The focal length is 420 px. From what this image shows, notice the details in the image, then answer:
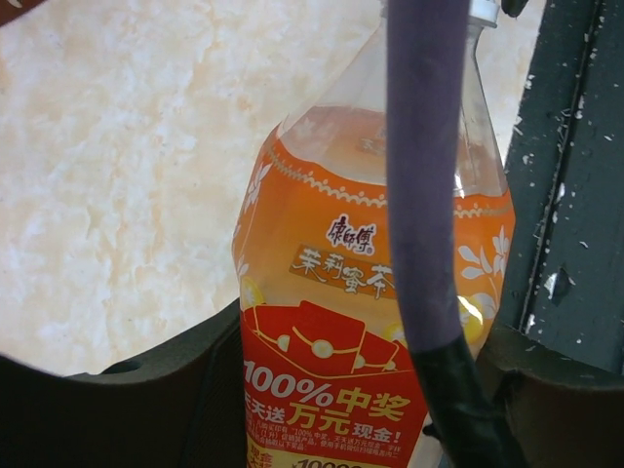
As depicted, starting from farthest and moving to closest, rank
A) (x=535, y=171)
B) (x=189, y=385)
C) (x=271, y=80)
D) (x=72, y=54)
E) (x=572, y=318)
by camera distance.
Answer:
(x=72, y=54) → (x=271, y=80) → (x=535, y=171) → (x=572, y=318) → (x=189, y=385)

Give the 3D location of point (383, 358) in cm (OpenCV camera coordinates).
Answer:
(1.5, 2.6, 8.6)

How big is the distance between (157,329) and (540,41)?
364 millimetres

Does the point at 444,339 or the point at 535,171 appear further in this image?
the point at 535,171

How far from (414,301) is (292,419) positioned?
0.142ft

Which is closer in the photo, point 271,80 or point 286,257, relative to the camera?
point 286,257

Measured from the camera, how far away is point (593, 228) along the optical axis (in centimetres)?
26.8

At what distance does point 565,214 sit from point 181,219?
284 millimetres

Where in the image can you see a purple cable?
[424,175]

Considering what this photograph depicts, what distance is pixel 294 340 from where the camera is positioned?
0.293 feet

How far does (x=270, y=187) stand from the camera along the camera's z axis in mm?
92

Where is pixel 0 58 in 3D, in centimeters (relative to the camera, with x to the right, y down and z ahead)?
(-28.3, -16.1, 40.9)

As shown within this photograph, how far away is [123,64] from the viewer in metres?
0.377

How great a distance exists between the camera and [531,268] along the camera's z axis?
0.279m

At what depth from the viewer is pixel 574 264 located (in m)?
0.268

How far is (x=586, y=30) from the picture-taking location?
0.294 m

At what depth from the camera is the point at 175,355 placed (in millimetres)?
83

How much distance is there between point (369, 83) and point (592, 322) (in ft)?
0.854
